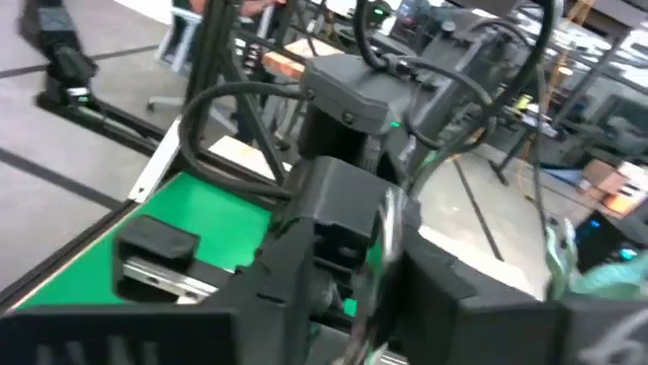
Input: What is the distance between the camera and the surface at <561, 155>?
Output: 444cm.
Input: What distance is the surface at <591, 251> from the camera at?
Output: 282cm.
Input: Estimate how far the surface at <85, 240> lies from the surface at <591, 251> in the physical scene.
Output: 360cm.
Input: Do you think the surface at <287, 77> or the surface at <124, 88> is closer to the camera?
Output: The surface at <287, 77>.
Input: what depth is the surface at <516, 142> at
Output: 400cm.
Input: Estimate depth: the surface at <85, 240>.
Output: 40cm.
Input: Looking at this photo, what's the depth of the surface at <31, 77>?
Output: 206cm.
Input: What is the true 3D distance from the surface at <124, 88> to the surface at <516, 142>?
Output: 414cm.
